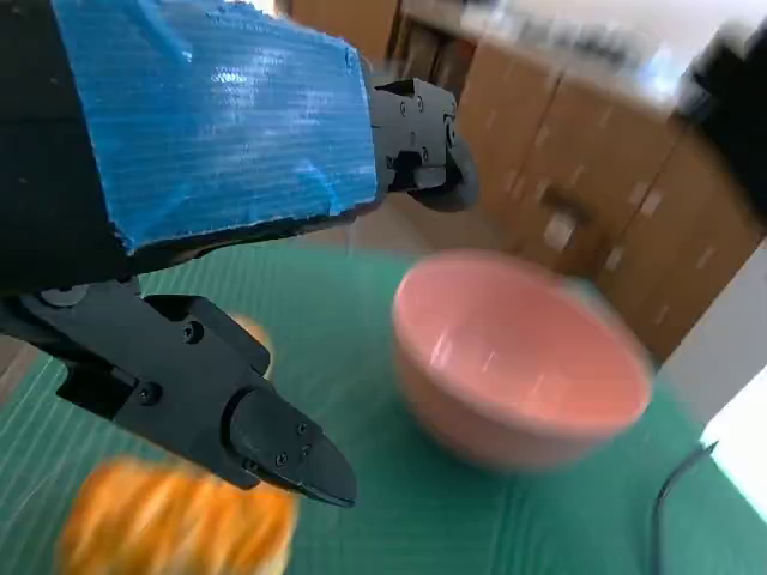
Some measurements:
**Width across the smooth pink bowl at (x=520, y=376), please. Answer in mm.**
~162 millimeters

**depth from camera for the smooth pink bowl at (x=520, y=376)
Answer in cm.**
~40.4 centimeters

